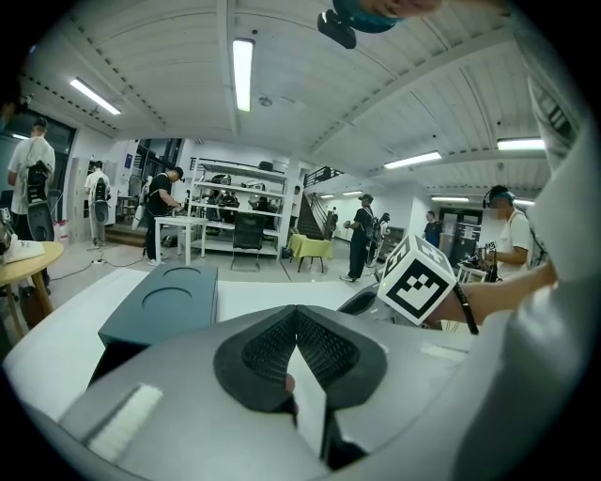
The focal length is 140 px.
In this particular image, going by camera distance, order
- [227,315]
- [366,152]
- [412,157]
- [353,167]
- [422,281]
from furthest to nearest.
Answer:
[353,167] > [366,152] > [412,157] > [227,315] > [422,281]

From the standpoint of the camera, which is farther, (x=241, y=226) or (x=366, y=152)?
(x=366, y=152)

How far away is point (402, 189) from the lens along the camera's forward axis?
3991mm

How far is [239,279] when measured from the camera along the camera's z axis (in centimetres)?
202.0

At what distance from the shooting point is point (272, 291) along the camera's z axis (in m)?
0.404

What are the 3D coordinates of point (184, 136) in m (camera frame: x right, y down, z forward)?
(-2.768, -2.511, 2.501)

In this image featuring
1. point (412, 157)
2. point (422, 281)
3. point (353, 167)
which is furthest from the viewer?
point (353, 167)

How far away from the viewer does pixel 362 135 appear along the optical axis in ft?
7.748

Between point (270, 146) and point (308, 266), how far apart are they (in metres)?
3.059

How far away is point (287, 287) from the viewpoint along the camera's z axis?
1.467 ft

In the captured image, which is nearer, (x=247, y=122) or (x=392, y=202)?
(x=247, y=122)

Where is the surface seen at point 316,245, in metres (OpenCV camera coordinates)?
(0.373, 0.137, 2.630)

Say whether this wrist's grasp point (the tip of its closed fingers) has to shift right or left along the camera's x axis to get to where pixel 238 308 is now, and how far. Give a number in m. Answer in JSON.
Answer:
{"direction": "left", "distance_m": 0.140}

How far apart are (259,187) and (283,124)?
143.0 centimetres

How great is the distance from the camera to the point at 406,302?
0.122 meters

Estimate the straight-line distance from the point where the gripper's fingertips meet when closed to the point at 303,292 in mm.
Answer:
340

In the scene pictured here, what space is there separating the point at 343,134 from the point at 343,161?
4.266ft

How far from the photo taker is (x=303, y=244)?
2538 mm

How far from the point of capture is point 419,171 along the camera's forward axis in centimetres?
294.3

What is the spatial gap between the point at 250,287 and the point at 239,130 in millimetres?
3793

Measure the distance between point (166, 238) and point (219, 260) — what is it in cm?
152.0

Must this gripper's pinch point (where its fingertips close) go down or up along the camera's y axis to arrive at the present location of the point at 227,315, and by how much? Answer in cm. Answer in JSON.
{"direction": "down", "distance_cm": 11.0}

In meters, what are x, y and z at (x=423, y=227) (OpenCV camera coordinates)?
(4.527, -0.378, 4.122)

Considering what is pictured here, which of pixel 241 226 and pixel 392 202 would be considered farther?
pixel 392 202

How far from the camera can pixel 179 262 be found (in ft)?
6.658

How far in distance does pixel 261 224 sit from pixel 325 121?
7.451 feet

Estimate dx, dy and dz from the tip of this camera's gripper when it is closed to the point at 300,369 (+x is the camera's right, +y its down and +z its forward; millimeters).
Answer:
(-3, 155, 68)
